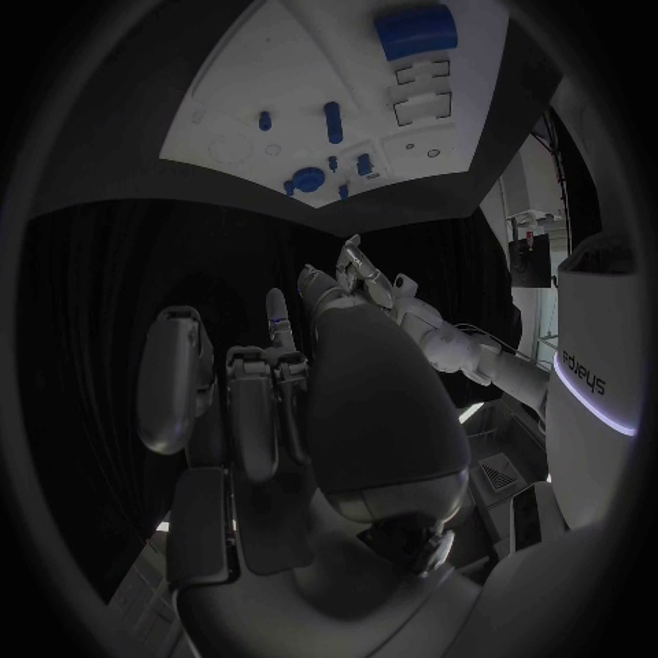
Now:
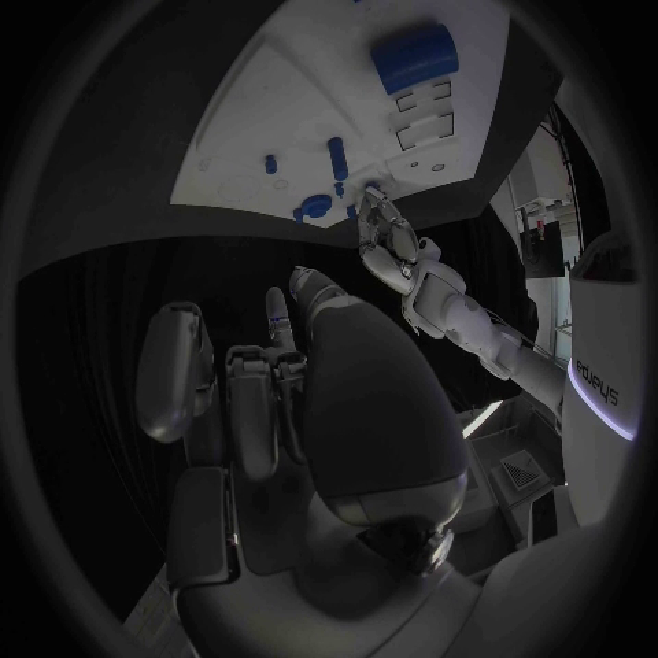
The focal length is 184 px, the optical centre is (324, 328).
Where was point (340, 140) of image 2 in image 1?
[337, 106]
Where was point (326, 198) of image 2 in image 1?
[319, 172]
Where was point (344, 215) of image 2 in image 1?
[336, 196]
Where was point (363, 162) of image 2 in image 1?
[359, 136]
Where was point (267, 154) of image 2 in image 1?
[263, 110]
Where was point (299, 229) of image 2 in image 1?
[289, 206]
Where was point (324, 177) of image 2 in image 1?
[318, 147]
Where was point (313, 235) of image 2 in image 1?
[302, 215]
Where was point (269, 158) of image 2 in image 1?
[263, 115]
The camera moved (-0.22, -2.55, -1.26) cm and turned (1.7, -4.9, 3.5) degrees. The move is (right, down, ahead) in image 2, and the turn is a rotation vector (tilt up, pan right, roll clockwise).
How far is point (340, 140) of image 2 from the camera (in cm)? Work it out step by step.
In image 1: (337, 106)
Lens distortion: too large to triangulate
Depth ≈ 15.9 cm
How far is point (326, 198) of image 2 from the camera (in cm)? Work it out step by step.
In image 1: (319, 172)
Lens distortion: too large to triangulate
Depth ≈ 30.8 cm
